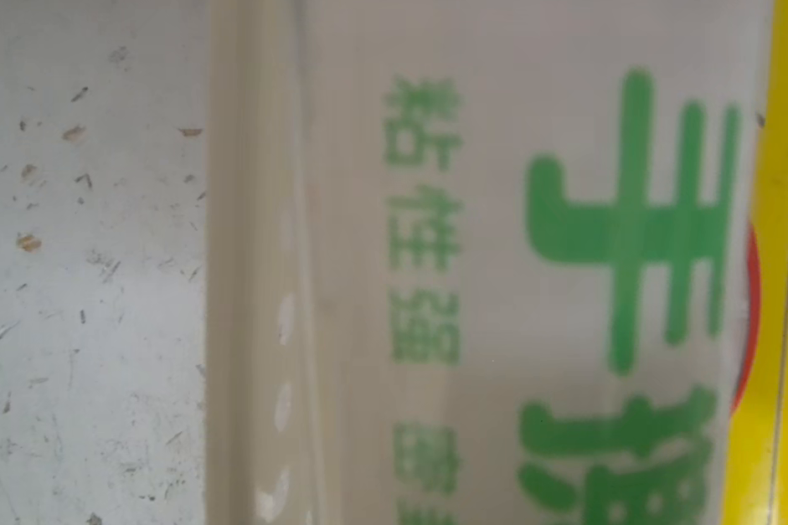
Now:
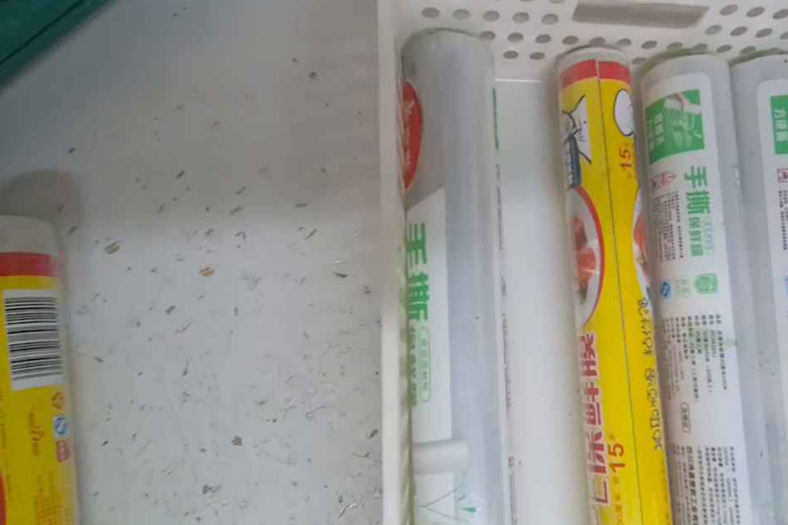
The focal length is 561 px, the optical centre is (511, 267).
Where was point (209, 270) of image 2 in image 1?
[34, 241]
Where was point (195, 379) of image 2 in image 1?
[22, 421]
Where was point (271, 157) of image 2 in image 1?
[132, 35]
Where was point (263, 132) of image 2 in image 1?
out of view
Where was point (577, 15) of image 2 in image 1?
out of view
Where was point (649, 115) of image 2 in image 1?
out of view
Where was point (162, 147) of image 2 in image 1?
out of view
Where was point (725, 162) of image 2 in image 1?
out of view
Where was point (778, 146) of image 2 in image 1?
out of view
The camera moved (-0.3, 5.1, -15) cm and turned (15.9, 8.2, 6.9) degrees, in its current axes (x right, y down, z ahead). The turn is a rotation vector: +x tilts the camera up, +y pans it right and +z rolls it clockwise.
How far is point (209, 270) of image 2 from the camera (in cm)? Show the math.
Match in image 1: (34, 241)
Lens distortion: small
With the camera's turn undone = (34, 241) rotated by (-15.9, -8.2, -6.9) degrees = (-141, 483)
Parallax in x = -141 - 209 = -350 px
Pixels from centre = -141 - 511 = -652 px
Depth = (focal length * move right - pixels from centre * move ahead) / parallax = (561 * (-0.3) - (-652) * (-15)) / (-350) = (-168.3 - 9780) / (-350) = -9948.3 / (-350) = 28.4 cm
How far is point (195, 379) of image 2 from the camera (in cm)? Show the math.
Match in image 1: (22, 421)
Lens distortion: small, but non-square pixels can throw off triangulation
Depth ~ 27.5 cm
